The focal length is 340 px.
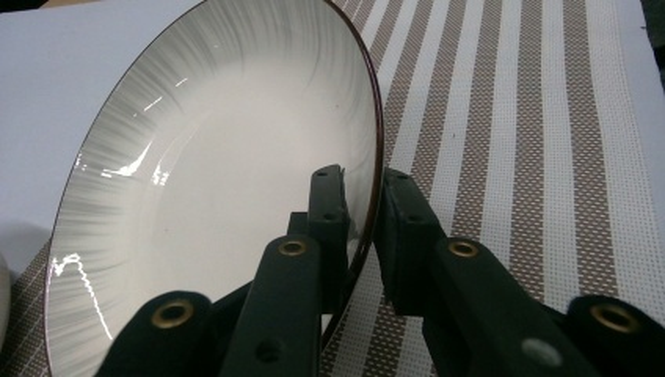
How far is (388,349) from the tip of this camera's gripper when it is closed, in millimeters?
55

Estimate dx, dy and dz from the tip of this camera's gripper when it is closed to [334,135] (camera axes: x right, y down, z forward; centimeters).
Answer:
(-0.8, -2.6, 1.2)

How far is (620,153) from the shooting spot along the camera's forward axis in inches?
5.63

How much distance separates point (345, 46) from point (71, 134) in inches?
10.58

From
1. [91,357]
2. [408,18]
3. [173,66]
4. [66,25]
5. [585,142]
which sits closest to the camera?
[91,357]

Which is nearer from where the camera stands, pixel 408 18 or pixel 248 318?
pixel 248 318

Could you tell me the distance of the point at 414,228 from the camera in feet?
0.24

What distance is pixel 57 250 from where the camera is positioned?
161 mm

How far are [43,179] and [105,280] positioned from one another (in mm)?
146

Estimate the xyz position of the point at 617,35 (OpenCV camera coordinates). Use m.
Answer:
(0.152, -0.081, 0.180)

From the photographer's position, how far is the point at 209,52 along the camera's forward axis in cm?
16.6

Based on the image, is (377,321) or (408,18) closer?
(377,321)

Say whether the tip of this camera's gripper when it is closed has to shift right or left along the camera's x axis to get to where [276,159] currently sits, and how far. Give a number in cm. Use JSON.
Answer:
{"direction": "left", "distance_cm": 3.3}

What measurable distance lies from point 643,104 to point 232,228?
19.5 cm

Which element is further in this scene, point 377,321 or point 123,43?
point 123,43

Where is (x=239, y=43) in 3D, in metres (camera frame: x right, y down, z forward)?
(-0.043, -0.067, 0.158)

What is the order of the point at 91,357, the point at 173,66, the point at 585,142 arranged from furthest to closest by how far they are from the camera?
1. the point at 173,66
2. the point at 585,142
3. the point at 91,357

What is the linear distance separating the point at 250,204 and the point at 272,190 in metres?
0.01

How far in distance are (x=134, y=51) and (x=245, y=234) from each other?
0.939 feet

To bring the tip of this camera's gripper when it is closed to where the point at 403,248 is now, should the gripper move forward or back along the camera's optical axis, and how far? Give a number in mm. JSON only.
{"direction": "back", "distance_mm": 39}

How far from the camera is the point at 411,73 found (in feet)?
0.67

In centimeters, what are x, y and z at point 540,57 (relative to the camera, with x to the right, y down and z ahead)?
(11.4, -7.1, 18.5)

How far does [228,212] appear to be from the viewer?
160mm

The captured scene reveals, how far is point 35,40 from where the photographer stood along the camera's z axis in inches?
16.86

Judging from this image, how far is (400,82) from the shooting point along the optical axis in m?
0.20

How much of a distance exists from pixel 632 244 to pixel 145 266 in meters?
0.21

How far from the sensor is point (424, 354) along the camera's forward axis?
0.394ft
